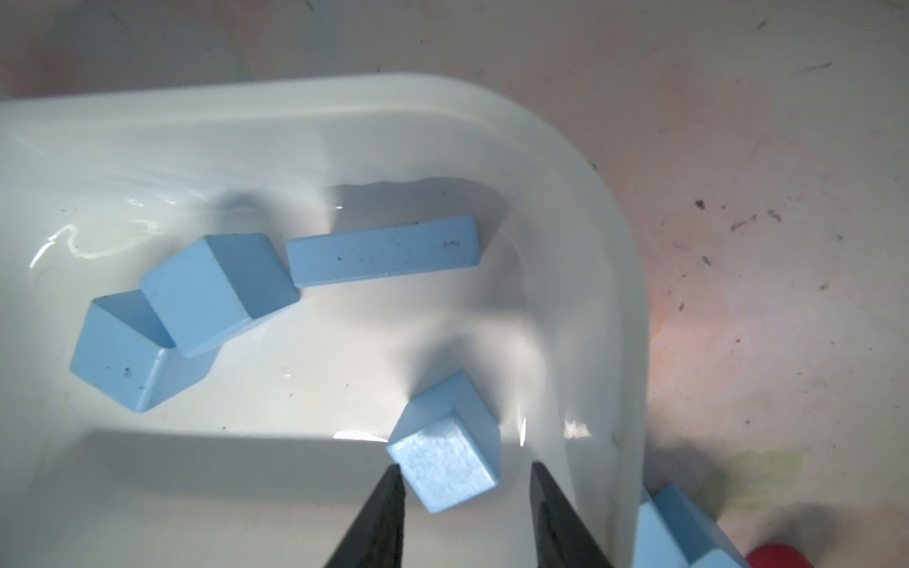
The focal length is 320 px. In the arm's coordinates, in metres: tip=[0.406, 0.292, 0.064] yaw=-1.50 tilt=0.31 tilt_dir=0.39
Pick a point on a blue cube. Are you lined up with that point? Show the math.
Blue cube: pixel (444, 452)
Spot straight below the gripper: (465, 445)
Offset right in the picture: about -0.007 m
Offset up in the picture: about -0.003 m
Picture right, in the arm's axes = (cos(yaw), sin(yaw)) = (cos(-1.50), sin(-1.50)) = (0.071, -0.997)
Picture up, in the arm's axes = (-sin(yaw), cos(yaw)) = (0.997, 0.071)
Move = offset right * picture right + offset up * picture up = -0.007 * (0.071, -0.997) + (-0.003) * (0.997, 0.071) = (-0.003, 0.007) m
Goal = tip + move = (0.406, 0.292) + (-0.003, 0.007) = (0.403, 0.299) m
Length of the move = sqrt((-0.003)^2 + 0.007^2) = 0.008 m
Lined up (within 0.02 m)? 0.008 < 0.02, so yes
